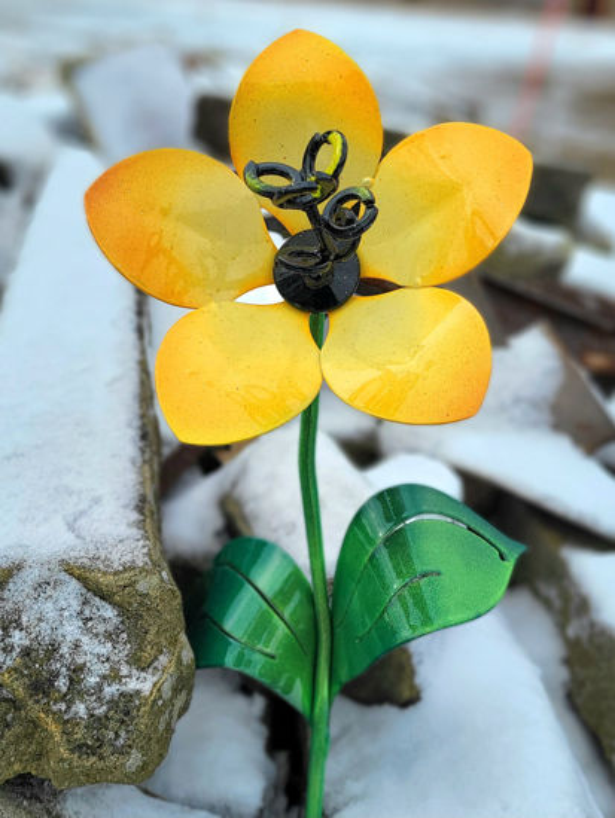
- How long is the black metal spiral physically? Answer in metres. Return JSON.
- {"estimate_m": 0.085}
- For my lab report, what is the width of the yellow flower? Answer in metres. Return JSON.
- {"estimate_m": 0.194}
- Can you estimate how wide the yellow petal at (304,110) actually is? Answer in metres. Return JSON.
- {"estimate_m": 0.078}
